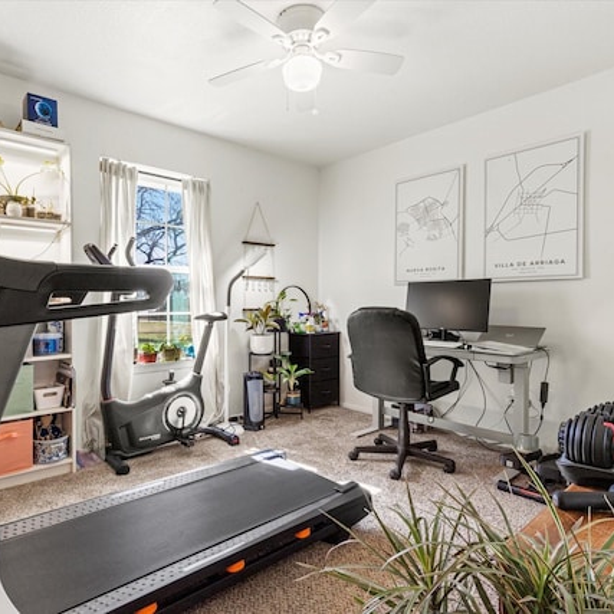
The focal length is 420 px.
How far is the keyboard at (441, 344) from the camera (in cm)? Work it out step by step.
Opposite edges: (423, 342), (462, 345)
Real size ≈ 29.6 cm
Size in pixels = √((462 - 423)² + (345 - 342)²) = 39 px
Depth = focal length × real size / size in pixels = 420 × 29.6 / 39 = 318.8 cm
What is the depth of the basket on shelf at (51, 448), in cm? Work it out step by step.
Opposite edges: (34, 450), (68, 450)
Real size ≈ 21.9 cm
Size in pixels = 68 - 34 = 34 px
Depth = focal length × real size / size in pixels = 420 × 21.9 / 34 = 270.5 cm
